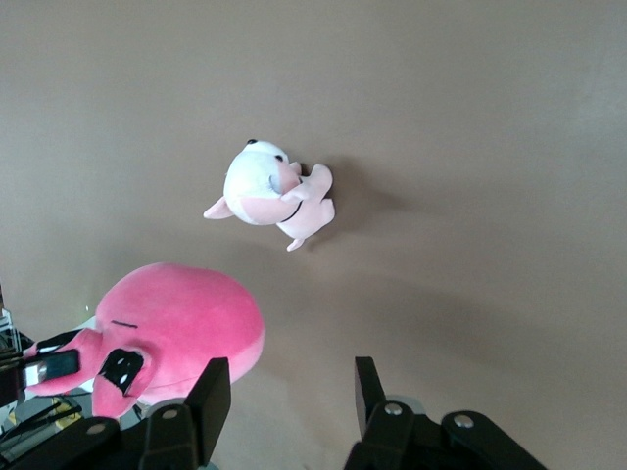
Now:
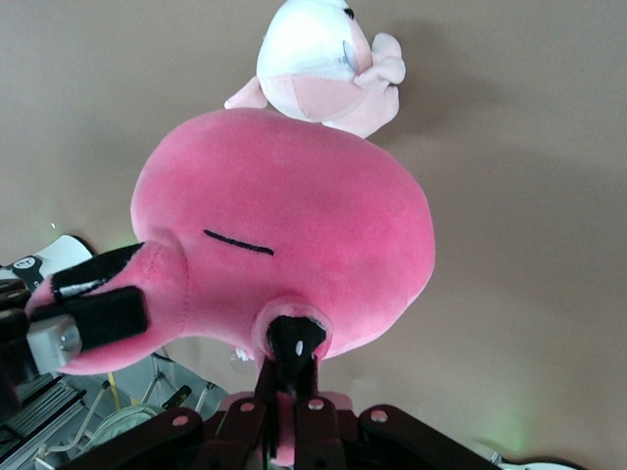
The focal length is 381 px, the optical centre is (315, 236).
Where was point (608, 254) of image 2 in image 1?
[500, 323]
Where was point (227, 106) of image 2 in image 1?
[205, 215]
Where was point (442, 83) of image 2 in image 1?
[363, 196]
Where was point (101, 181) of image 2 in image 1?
[128, 270]
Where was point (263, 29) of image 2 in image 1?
hidden
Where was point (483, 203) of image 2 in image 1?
[403, 283]
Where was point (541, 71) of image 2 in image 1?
[424, 188]
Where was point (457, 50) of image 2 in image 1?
[369, 174]
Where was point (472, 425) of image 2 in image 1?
out of view
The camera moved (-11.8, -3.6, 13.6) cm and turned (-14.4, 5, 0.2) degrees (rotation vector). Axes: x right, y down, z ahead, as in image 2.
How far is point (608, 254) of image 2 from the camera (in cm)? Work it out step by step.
Match in image 1: (500, 323)
Lens distortion: small
Without the rotation = (500, 323) rotated by (14.4, -5, -0.2) degrees = (457, 224)
Shift in x = 457 − 608 = -151 px
Pixels from centre = 457 − 315 = 142 px
Depth = (focal length × move right − pixels from centre × move ahead) ÷ shift = (381 × (-11.8) − 142 × 13.6) ÷ (-151) = (-4495.8 − 1931.2) ÷ (-151) = -6427 ÷ (-151) = 42.6 cm
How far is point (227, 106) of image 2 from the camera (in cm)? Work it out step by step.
Match in image 1: (205, 215)
Lens distortion: small
Without the rotation = (205, 215) rotated by (14.4, -5, -0.2) degrees = (161, 114)
Shift in x = 161 − 227 = -66 px
Pixels from centre = 161 − 315 = -154 px
Depth = (focal length × move right − pixels from centre × move ahead) ÷ shift = (381 × (-11.8) − (-154) × 13.6) ÷ (-66) = (-4495.8 − (-2094.4)) ÷ (-66) = -2401.4 ÷ (-66) = 36.4 cm
